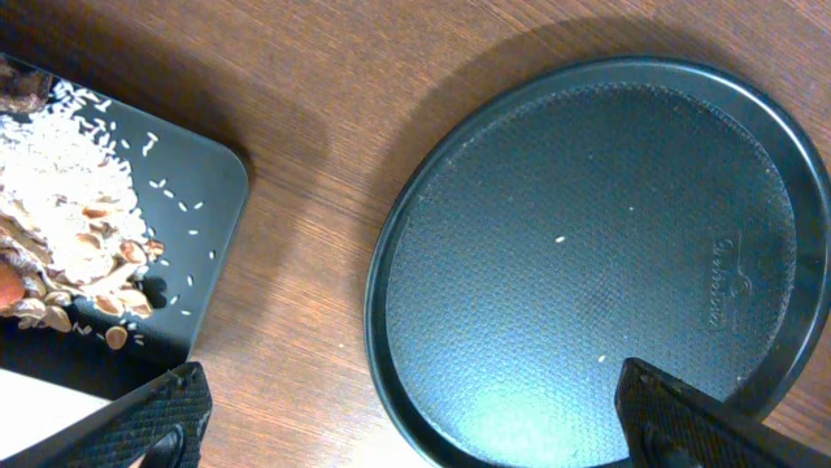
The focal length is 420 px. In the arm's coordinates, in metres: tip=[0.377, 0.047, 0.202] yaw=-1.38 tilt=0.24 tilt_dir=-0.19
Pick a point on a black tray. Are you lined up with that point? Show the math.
Black tray: at (604, 234)
Going straight down, the gripper lands at: (389, 216)
Offset right in the picture ≈ 0.163 m
Offset up in the picture ≈ -0.018 m
Picture right, in the arm's axes = (cos(yaw), sin(yaw)) = (cos(-1.38), sin(-1.38)) = (0.190, -0.982)
Picture up, in the arm's axes = (-sin(yaw), cos(yaw)) = (0.982, 0.190)
Move = offset right · picture right + offset up · picture up = 0.163 · (0.190, -0.982) + (-0.018) · (0.982, 0.190) = (0.013, -0.163) m
Goal = tip + move = (0.377, 0.047) + (0.013, -0.163) = (0.390, -0.116) m
Length of the move = √(0.013² + (-0.163)²) = 0.164 m
Lined up (within 0.02 m)? 0.164 ≥ 0.02, so no
